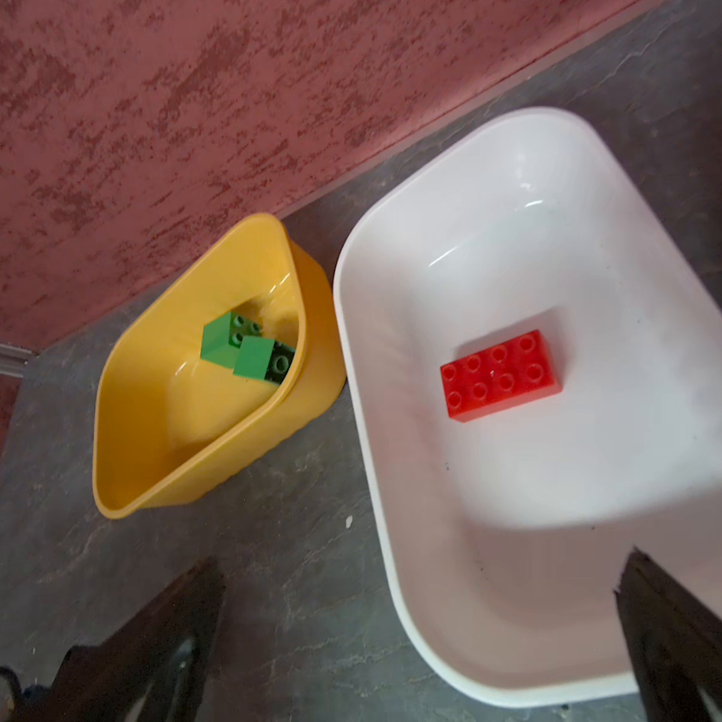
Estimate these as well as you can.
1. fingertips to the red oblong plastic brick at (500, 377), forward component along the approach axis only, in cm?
~13.3 centimetres
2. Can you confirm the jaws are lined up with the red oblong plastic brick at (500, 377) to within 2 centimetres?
no
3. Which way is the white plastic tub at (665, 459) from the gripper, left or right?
right
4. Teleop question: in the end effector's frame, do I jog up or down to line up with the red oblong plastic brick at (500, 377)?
down
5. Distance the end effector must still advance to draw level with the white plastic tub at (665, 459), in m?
~0.091 metres
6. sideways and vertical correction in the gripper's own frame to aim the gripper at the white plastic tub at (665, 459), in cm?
right: 12.4 centimetres, down: 4.6 centimetres
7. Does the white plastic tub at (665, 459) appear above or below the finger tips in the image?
above
